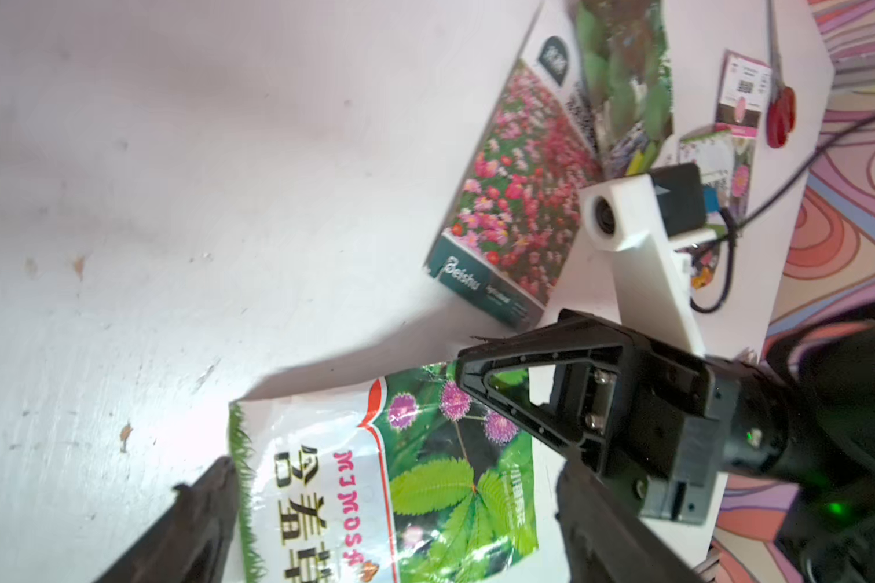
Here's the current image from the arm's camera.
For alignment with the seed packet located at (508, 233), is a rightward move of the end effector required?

Yes.

